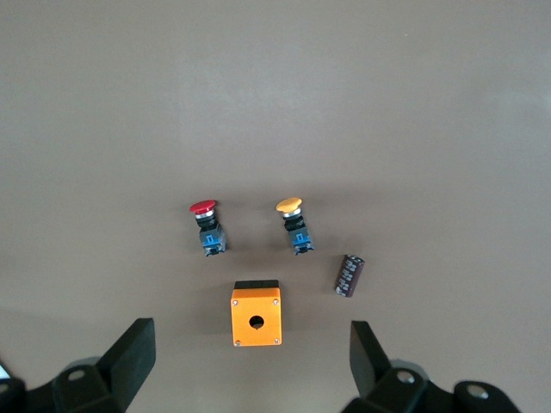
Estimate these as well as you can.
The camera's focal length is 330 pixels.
Left or right: which way does the red-capped button near [200, 208] travel to reach the yellow-capped button near [291, 204] in this shot?
1) left
2) right

2

What should the robot do to move the orange box near [255, 303] to where the yellow-capped button near [291, 204] is? Give the distances along the camera's left/right, up/down and forward/back.
1) left by 52 mm, then down by 144 mm, then forward by 0 mm
2) left by 52 mm, then up by 144 mm, then forward by 0 mm
3) right by 52 mm, then up by 144 mm, then forward by 0 mm
4) right by 52 mm, then down by 144 mm, then forward by 0 mm

3

Up or down: where is the red-capped button near [200, 208] in the image relative to the orange box near [255, 303]?
1) up
2) down

1

